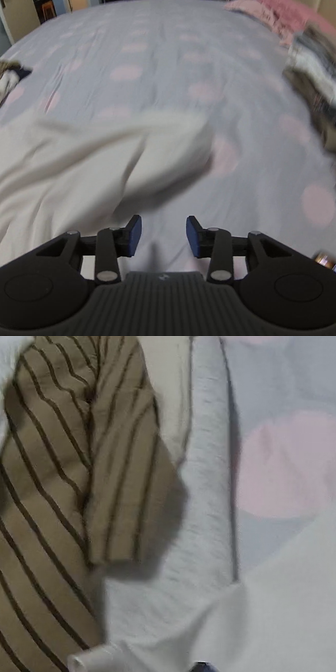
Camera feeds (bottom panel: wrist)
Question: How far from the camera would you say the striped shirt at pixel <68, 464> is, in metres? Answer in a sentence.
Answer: The z-distance from the camera to the striped shirt at pixel <68, 464> is 0.192m.

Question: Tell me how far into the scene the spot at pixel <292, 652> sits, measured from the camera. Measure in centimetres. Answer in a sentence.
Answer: Looking through the camera, the spot at pixel <292, 652> is about 14.5cm away.

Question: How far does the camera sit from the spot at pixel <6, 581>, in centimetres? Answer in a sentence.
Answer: The distance between the lens and the spot at pixel <6, 581> is 15.8cm.

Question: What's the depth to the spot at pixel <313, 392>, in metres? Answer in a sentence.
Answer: From the viewpoint of this photo, the spot at pixel <313, 392> is 0.232m away.

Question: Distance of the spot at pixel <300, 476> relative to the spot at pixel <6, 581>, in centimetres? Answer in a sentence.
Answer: Taking depth into account, the spot at pixel <6, 581> and the spot at pixel <300, 476> are 14.3cm apart.

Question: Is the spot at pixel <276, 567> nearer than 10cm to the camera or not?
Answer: no

